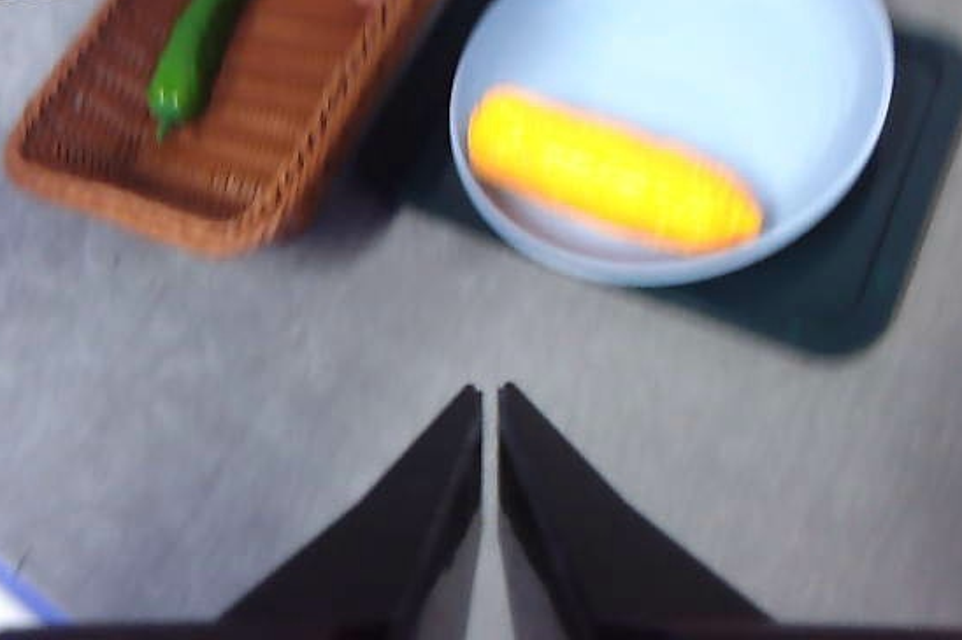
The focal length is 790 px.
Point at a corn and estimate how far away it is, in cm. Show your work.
Location: (638, 184)
Endpoints: (470, 124), (759, 229)
Apparent span = sqrt((759 - 470)**2 + (229 - 124)**2) = 307 px
Real span ~ 13.4 cm
Distance from the camera = focal length * real span / apparent span = 790 * 13.4 / 307 = 34.5 cm
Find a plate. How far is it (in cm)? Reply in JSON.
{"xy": [715, 25], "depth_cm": 39.7}
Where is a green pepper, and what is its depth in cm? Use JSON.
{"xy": [188, 62], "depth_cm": 45.3}
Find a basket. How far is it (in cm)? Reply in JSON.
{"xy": [232, 183], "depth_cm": 43.6}
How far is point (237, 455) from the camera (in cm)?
37.0
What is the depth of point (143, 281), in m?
0.439
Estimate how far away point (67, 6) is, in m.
0.586
